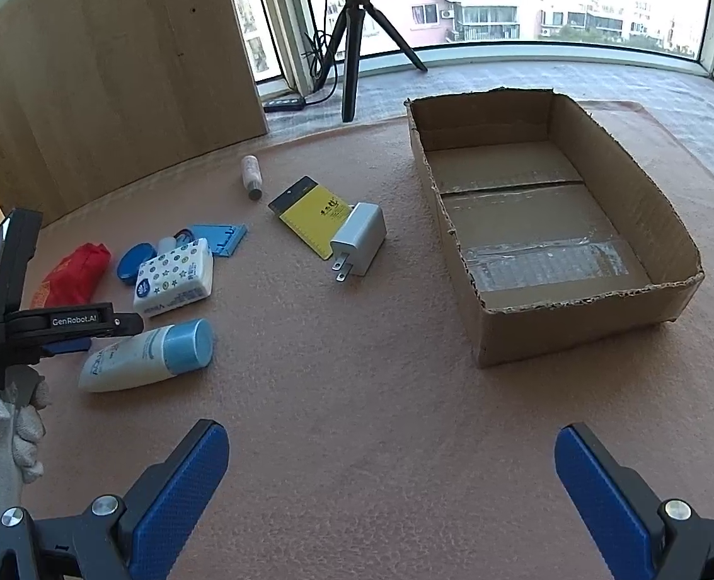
farther target (the small white tube at column 251, row 175, the cardboard box at column 552, row 227)	the small white tube
camera range to the slumped red pouch at column 77, row 271	34.3 centimetres
distance camera to the round blue lid at column 137, row 263	36.5 centimetres
camera range to the star-printed tissue pack at column 176, row 277	31.2 centimetres
estimated 3D distance, the star-printed tissue pack at column 176, row 277 to the cardboard box at column 552, row 227	32.3 centimetres
dist the slumped red pouch at column 77, row 271 to the white sunscreen bottle at column 149, row 357	17.7 centimetres
